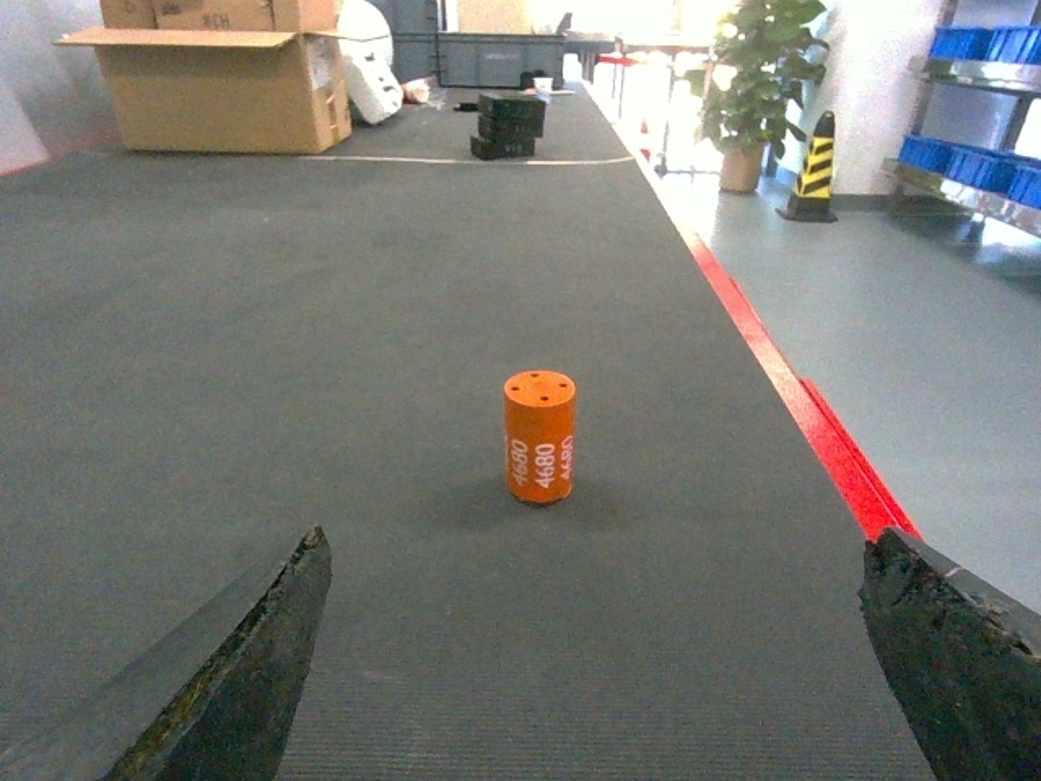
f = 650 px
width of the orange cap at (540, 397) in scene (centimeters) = 4.2
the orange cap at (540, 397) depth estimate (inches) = 15.7
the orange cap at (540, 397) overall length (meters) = 0.087
